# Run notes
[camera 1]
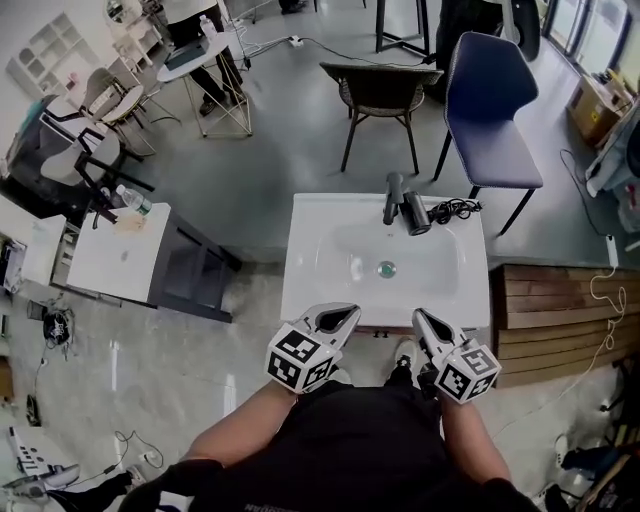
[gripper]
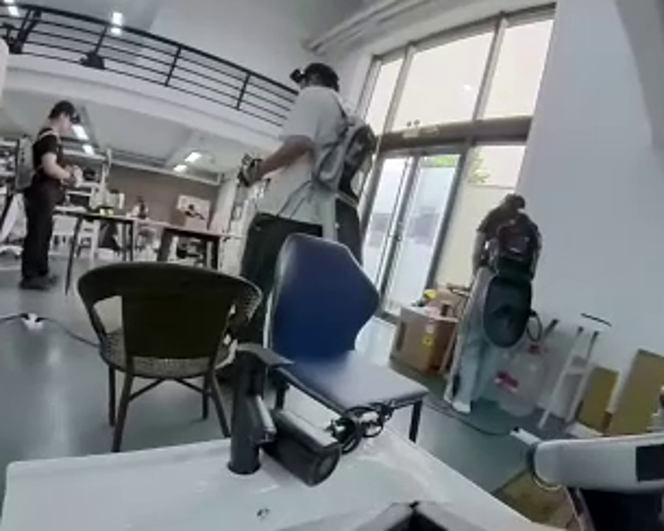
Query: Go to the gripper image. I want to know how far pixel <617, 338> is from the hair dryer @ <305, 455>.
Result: 2.58 meters
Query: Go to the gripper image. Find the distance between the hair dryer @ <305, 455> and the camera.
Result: 0.38 meters
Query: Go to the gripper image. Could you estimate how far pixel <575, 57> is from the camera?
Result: 2.45 meters
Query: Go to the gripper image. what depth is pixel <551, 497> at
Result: 1.07 meters
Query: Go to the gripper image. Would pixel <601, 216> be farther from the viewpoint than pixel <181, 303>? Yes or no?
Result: yes
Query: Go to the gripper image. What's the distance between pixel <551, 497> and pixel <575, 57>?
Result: 3.69 meters
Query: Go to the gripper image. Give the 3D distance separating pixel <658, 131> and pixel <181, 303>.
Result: 3.07 meters
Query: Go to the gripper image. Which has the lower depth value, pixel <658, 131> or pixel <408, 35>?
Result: pixel <658, 131>
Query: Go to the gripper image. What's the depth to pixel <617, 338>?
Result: 1.82 meters
